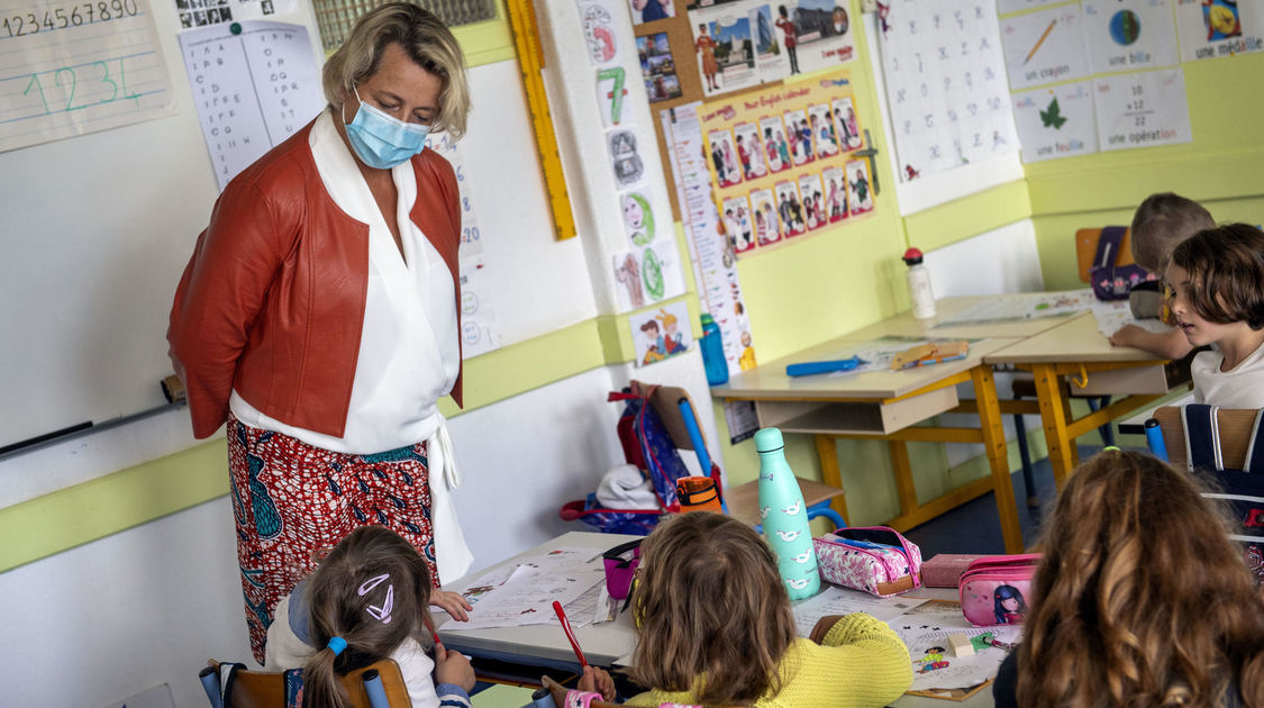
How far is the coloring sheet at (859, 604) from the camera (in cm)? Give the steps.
Opposite edges: (795, 621), (926, 598)
Actual size: about 20.5 cm
Size in pixels = sqrt((926 - 795)^2 + (621 - 598)^2) = 133 px
Focal length: about 1240 px
Distance from the camera = focal length * actual size / size in pixels = 1240 * 20.5 / 133 = 191.1 cm
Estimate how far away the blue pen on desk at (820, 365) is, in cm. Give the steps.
Opposite edges: (785, 372), (865, 362)
Actual size: about 23.8 cm
Size in pixels = sqrt((865 - 785)^2 + (372 - 362)^2) = 81 px
Distance from the camera = focal length * actual size / size in pixels = 1240 * 23.8 / 81 = 364.3 cm
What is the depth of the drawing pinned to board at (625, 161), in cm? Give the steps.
Opposite edges: (620, 129), (632, 184)
Actual size: about 16.3 cm
Size in pixels = sqrt((632 - 620)^2 + (184 - 129)^2) = 56 px
Distance from the camera = focal length * actual size / size in pixels = 1240 * 16.3 / 56 = 360.9 cm
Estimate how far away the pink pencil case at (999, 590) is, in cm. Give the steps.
Opposite edges: (958, 587), (1030, 587)
Actual size: about 10.2 cm
Size in pixels = 1030 - 958 = 72 px
Distance from the camera = focal length * actual size / size in pixels = 1240 * 10.2 / 72 = 175.7 cm
